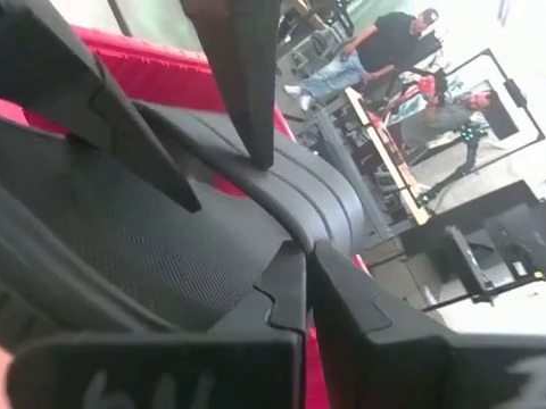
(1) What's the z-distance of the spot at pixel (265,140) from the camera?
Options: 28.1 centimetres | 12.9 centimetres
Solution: 12.9 centimetres
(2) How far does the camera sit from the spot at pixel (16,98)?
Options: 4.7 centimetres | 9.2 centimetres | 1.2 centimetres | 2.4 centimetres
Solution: 9.2 centimetres
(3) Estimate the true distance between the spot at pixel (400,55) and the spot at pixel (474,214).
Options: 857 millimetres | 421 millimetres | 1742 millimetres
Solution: 1742 millimetres
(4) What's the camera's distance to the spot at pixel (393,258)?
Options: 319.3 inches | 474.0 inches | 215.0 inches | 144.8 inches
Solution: 144.8 inches
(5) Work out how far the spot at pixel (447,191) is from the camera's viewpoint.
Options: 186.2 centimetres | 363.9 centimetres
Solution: 363.9 centimetres
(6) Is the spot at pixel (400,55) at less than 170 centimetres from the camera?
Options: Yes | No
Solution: No
